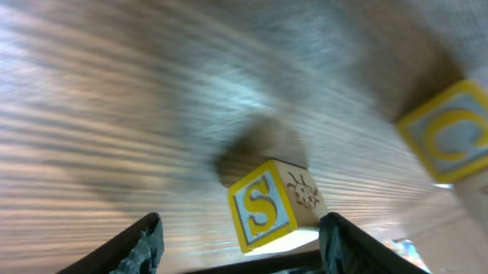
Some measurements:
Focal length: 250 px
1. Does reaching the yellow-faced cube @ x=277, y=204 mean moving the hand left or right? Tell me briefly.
Right.
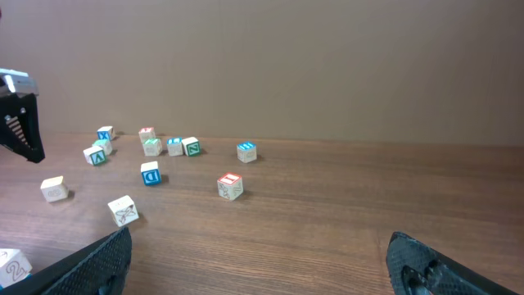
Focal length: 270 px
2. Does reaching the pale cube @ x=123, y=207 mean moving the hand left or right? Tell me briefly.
Left.
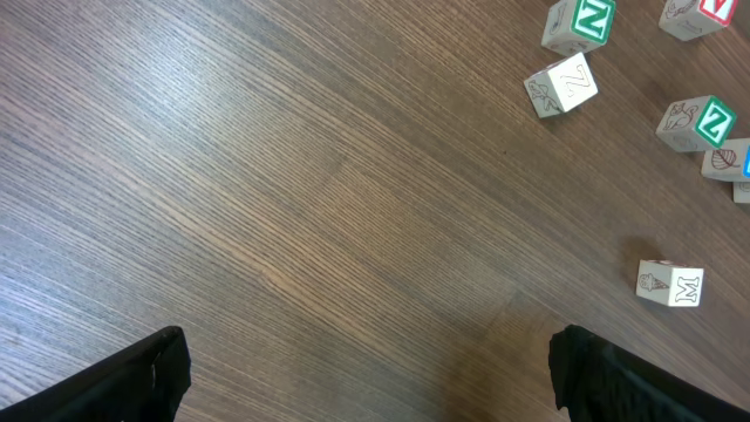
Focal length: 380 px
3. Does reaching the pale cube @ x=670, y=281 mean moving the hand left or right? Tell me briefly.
Right.
